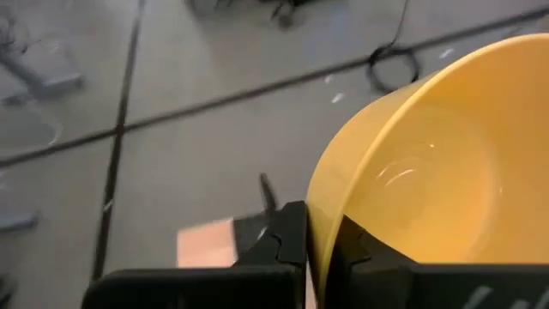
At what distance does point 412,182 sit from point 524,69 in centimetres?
6.0

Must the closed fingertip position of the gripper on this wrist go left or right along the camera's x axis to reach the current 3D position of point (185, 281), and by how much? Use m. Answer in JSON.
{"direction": "left", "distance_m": 0.022}

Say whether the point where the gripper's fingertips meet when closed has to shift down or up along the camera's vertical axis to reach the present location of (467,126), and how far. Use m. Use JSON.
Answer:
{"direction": "up", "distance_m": 0.033}

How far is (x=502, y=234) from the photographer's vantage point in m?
0.138

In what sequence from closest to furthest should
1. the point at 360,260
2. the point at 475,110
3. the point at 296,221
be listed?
the point at 360,260 < the point at 296,221 < the point at 475,110

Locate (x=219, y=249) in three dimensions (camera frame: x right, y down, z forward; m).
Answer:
(-0.095, 0.152, 0.460)

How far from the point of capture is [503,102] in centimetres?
11.5

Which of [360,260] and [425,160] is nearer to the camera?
[360,260]

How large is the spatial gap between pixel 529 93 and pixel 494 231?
7.0cm

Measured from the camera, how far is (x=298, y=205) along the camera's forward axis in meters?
0.096

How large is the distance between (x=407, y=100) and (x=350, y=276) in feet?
0.157

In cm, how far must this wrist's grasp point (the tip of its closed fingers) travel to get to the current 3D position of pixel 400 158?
5.3

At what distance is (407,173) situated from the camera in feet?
0.428

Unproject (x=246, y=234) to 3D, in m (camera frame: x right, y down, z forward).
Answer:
(-0.048, 0.123, 0.445)

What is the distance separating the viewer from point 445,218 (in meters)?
0.140

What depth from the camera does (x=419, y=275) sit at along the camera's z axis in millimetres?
35

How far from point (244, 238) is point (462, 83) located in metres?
0.391

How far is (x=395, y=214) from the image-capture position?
0.135 metres

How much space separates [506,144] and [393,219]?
0.062 meters

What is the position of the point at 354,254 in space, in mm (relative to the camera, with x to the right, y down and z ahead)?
(18, 22, 63)

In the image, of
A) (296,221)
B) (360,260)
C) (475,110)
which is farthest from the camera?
(475,110)

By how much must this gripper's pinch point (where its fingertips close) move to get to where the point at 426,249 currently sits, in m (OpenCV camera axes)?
(0.066, 0.028, 0.031)

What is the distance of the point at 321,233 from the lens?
7.9cm

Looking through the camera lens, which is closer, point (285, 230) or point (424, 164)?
point (285, 230)

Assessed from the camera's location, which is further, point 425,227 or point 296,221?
point 425,227

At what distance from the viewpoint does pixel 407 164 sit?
0.129 metres

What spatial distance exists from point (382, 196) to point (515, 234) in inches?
2.78
